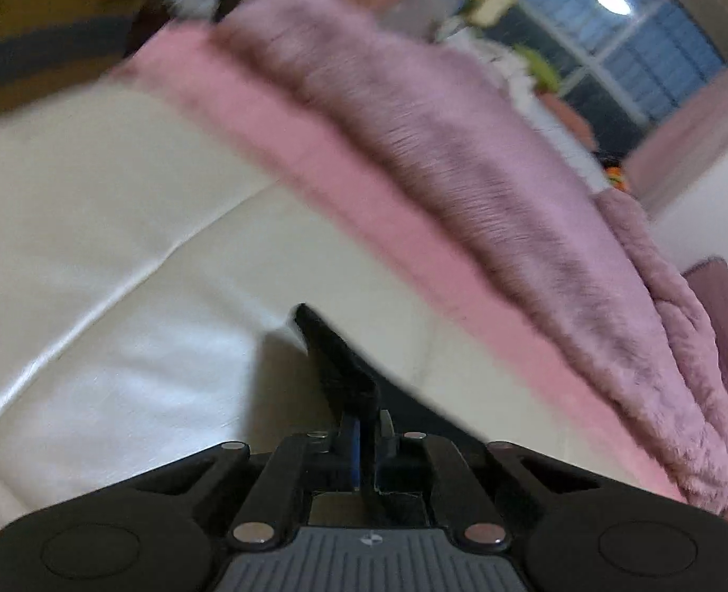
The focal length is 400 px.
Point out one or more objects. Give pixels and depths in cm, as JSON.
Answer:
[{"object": "mattress", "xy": [131, 299], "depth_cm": 20.0}, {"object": "pants", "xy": [339, 362], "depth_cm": 16.9}]

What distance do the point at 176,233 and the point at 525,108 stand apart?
201.2cm

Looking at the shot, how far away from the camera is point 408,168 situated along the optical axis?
40.1cm

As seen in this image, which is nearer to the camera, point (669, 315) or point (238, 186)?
point (238, 186)

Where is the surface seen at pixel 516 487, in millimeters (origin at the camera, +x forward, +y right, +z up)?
(71, 32, -40)

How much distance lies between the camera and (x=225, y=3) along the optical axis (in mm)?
1128

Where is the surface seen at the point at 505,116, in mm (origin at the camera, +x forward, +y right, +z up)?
(1231, 495, 644)

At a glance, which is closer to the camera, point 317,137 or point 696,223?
point 317,137

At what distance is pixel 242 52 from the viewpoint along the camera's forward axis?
1.281ft

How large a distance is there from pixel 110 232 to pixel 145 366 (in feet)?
0.322

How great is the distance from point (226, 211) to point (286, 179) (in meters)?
0.090

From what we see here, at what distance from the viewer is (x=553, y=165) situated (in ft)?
4.167

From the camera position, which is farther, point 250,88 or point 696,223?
point 696,223

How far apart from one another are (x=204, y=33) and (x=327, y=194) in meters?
0.289

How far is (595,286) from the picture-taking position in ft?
1.417

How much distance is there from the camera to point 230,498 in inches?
2.94

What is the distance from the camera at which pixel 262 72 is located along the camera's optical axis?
1.279ft

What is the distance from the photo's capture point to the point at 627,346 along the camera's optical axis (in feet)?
1.474
